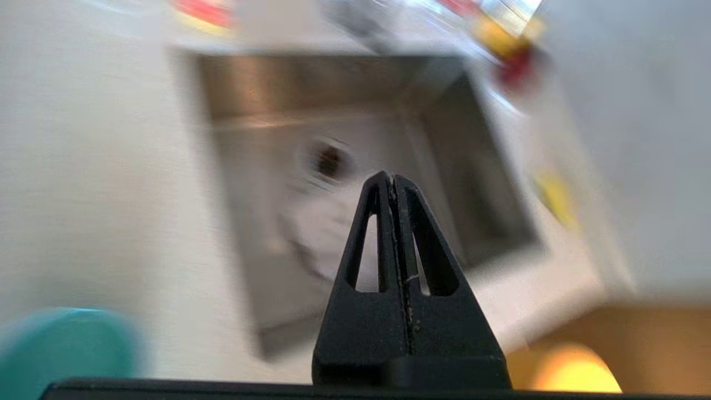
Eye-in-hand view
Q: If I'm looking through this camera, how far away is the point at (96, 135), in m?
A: 0.420m.
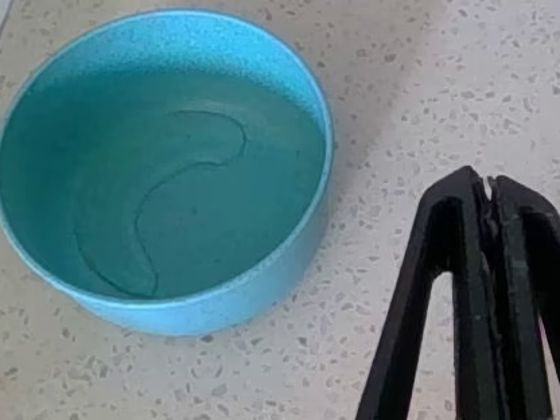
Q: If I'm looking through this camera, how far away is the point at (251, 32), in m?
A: 0.314m.
